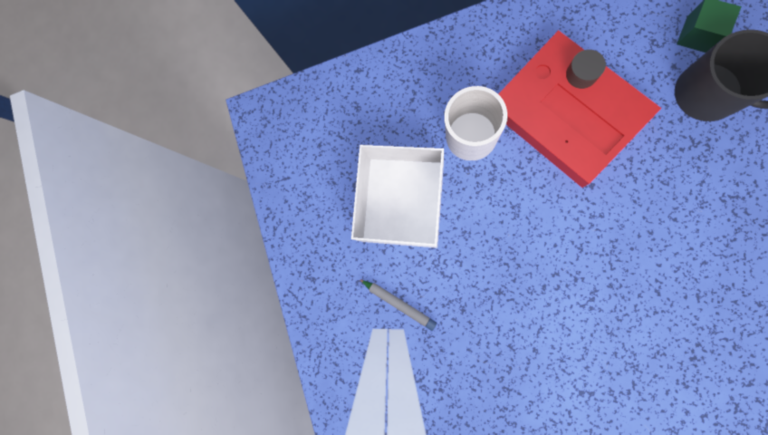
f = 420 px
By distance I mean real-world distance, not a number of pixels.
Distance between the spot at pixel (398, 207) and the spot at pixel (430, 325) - 16.7 cm
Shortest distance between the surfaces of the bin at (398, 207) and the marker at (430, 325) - 5.2 cm
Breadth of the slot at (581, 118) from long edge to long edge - 3.4 cm
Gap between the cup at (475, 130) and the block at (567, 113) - 0.6 cm
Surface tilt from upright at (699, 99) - 1°
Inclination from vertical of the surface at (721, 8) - 90°
